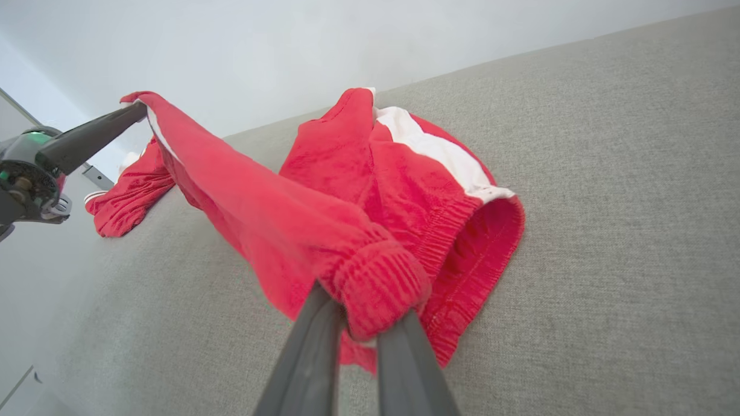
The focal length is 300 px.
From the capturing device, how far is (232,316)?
0.770ft

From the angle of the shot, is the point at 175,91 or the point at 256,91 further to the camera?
the point at 175,91

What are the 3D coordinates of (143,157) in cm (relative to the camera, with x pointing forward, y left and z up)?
(48.4, 37.3, 8.4)

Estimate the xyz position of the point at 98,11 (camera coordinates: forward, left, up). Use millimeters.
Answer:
(723, 666, 484)

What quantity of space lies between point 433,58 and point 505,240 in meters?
0.492

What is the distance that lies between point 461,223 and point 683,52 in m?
0.273

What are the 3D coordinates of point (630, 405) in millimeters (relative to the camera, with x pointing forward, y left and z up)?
(111, -109, -82)

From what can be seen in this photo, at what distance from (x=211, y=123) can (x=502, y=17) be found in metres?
0.760

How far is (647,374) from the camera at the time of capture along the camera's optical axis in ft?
0.376

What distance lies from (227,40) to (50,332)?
24.83 inches

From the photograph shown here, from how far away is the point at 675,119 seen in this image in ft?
0.635

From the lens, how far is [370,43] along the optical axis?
583 millimetres

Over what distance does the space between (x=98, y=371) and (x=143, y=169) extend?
0.316 metres

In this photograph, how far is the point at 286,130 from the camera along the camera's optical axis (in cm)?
46.3

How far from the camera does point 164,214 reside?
425mm

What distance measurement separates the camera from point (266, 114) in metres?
0.777

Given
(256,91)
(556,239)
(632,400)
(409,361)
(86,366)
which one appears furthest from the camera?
(256,91)

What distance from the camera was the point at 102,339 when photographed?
0.987 feet

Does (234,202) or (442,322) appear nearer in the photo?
(234,202)

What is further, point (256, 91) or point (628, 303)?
point (256, 91)

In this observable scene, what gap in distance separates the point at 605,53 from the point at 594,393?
313mm

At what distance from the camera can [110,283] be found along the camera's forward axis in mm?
367

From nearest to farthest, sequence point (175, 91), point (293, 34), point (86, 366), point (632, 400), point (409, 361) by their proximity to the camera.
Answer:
point (409, 361)
point (632, 400)
point (86, 366)
point (293, 34)
point (175, 91)
